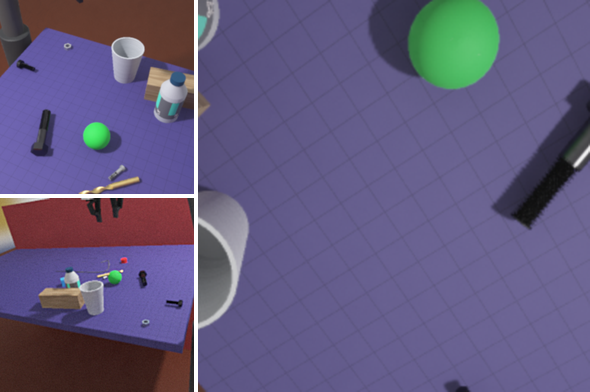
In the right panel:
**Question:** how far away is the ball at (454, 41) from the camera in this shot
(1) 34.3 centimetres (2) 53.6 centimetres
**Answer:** 1

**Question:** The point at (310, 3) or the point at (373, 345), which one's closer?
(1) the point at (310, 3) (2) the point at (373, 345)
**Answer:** 1

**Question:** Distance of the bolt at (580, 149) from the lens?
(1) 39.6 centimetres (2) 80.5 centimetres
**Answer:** 1

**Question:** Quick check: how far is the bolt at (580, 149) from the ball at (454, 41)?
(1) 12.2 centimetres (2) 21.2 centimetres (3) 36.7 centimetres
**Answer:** 1

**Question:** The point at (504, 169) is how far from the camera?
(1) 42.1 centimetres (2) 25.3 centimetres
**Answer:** 1

